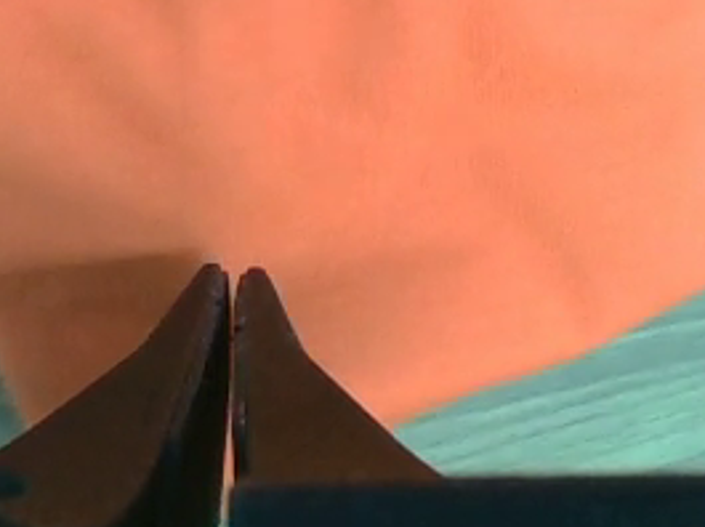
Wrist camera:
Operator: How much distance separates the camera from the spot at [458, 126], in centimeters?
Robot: 16.2
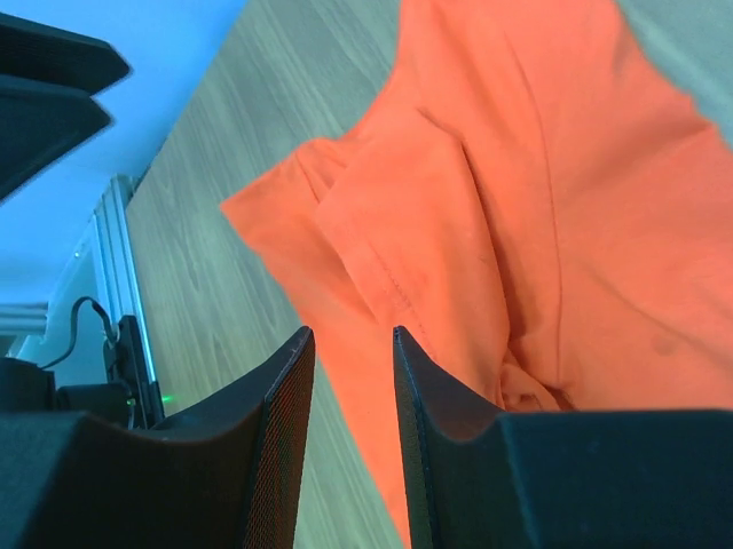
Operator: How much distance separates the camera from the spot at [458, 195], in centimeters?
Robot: 20.2
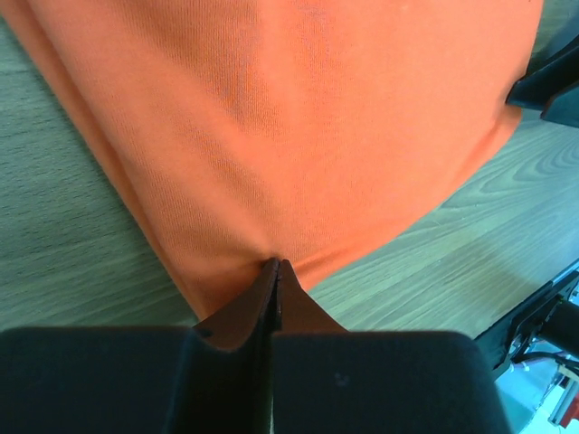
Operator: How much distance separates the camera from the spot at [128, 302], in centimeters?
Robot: 12.2
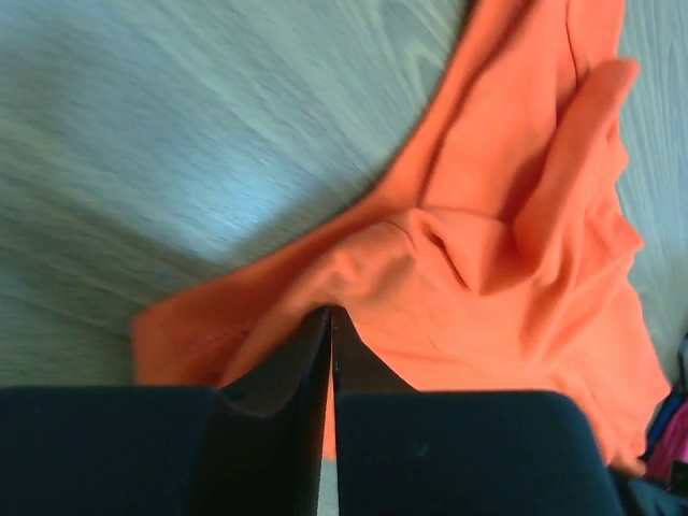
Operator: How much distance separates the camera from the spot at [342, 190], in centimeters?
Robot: 14.2
